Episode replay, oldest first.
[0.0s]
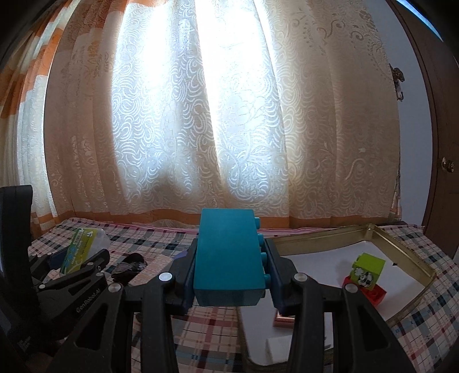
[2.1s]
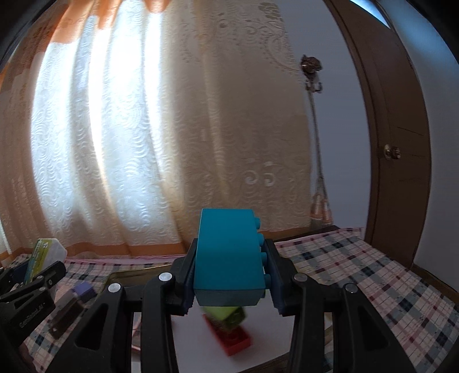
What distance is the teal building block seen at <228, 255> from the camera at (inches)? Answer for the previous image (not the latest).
About 3.9 inches

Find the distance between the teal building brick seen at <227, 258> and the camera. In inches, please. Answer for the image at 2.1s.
About 3.8 inches

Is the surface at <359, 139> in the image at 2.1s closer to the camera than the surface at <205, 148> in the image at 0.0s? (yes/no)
No

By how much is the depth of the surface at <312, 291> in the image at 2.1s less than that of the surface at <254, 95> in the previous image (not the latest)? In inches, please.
9.2 inches

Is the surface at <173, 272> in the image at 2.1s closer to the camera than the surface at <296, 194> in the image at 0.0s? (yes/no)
Yes

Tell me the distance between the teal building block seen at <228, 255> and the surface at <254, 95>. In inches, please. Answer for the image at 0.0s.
About 12.2 inches

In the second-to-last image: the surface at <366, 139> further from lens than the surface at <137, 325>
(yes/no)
Yes

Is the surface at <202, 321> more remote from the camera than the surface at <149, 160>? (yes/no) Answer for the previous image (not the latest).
No

